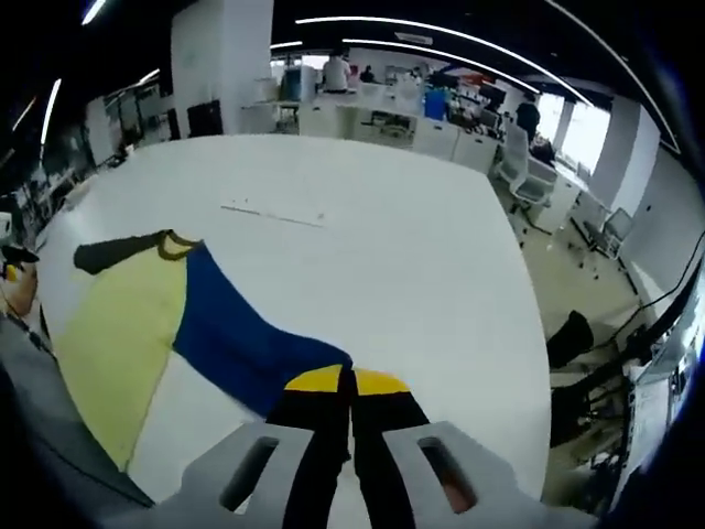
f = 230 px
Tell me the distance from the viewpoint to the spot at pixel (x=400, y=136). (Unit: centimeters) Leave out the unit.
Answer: 367.3
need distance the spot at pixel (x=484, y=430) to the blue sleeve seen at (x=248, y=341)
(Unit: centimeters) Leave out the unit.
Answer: 33.8
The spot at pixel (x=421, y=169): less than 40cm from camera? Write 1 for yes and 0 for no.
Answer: 0
